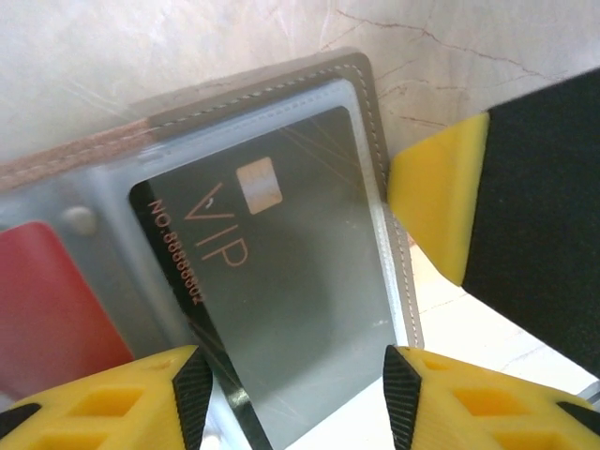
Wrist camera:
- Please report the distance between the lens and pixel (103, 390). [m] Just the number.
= 0.068
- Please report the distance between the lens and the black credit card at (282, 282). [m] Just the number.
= 0.093
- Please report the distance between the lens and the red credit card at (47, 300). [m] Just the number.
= 0.072
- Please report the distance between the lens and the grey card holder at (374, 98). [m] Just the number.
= 0.102
